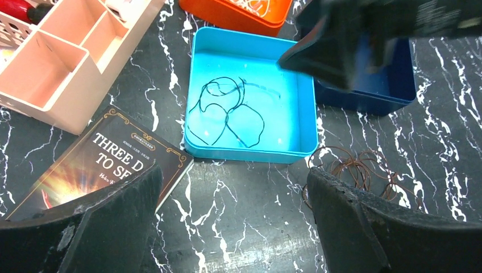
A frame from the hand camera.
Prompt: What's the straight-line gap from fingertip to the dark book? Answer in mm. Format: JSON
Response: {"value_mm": 242}

